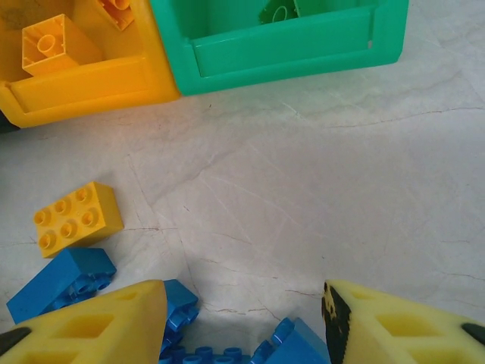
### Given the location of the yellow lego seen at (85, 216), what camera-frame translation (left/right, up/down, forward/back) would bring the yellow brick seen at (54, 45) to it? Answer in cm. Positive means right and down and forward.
+2.3, +10.8, -0.7

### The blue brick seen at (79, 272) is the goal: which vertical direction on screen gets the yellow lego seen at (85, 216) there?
down

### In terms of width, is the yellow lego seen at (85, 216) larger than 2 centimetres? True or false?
true

